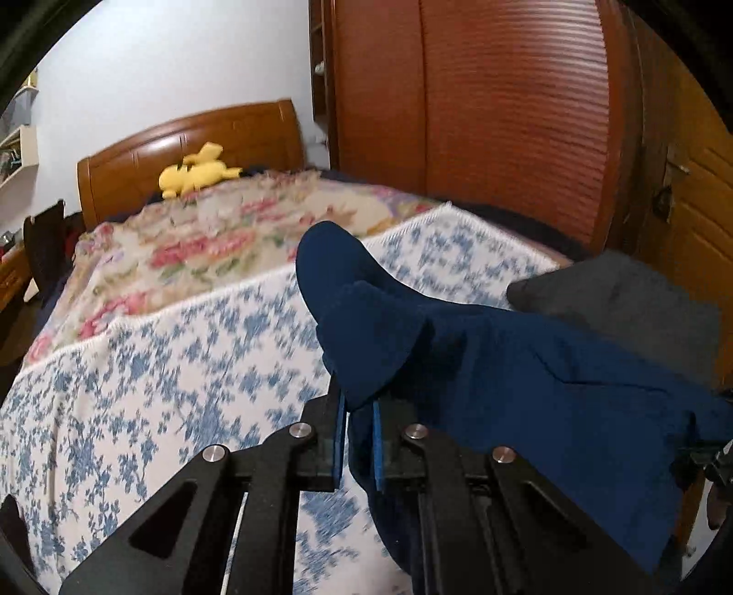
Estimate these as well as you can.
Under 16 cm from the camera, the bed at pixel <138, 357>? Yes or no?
No

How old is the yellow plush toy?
The photo can't show how old the toy is.

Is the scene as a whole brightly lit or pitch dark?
Fairly brightly lit

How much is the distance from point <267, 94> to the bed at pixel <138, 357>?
~171.0 cm

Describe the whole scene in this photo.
A black gripper holds up a piece of dark blue cloth in a bedroom. Behind it is a bed with a blue-and-white floral cover, a colourful flowered blanket and a yellow plush toy near the wooden headboard. A large reddish-brown wooden wardrobe stands beyond the bed, with a wooden door on the right.

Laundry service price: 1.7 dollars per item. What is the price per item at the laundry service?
The laundry service costs 1.7 dollars per item.

